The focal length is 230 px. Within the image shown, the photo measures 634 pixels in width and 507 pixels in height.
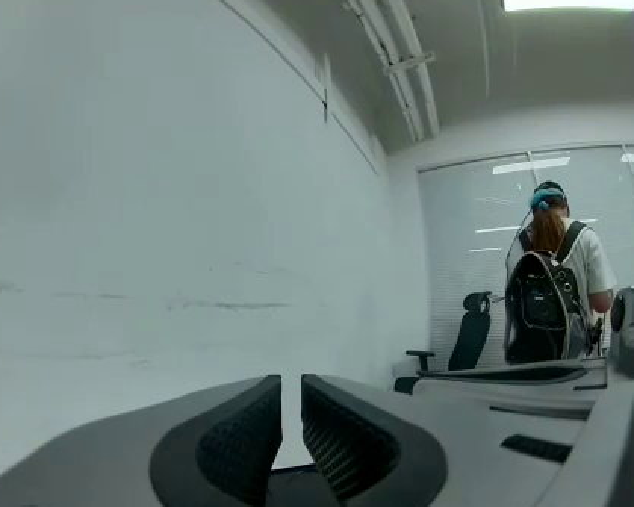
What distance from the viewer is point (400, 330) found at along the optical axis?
2.026 meters

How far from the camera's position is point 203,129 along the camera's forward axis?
0.482m

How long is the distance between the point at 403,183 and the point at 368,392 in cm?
246.8

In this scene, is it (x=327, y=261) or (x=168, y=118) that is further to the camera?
(x=327, y=261)

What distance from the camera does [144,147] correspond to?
355 millimetres

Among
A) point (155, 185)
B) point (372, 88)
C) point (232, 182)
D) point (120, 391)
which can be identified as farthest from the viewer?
point (372, 88)

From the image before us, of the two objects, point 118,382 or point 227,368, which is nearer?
point 118,382

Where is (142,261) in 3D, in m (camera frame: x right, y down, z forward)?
(-0.314, 0.010, 0.345)

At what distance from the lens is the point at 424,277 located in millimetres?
2021

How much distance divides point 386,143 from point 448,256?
4.572ft

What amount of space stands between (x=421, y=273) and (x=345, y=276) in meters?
1.238

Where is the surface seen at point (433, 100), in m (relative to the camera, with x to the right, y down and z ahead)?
(1.025, -1.314, 1.705)

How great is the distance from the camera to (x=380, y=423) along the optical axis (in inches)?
2.47

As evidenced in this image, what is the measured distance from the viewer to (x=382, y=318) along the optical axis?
5.465ft

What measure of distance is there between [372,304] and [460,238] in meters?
1.144

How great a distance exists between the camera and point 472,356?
4.441 feet

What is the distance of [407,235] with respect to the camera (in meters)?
2.157
